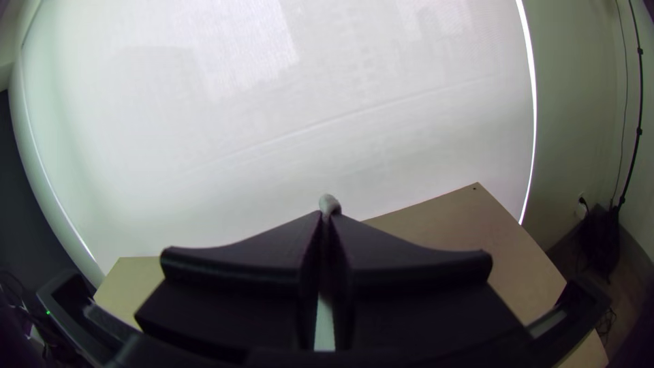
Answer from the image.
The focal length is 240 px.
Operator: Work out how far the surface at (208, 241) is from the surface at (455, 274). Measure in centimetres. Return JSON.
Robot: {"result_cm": 64.1}
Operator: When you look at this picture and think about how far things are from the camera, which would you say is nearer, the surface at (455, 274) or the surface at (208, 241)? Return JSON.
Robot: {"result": "surface at (455, 274)"}
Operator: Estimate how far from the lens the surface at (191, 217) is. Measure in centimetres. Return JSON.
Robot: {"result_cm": 51.3}
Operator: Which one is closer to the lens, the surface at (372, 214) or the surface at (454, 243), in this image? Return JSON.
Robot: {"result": "surface at (454, 243)"}
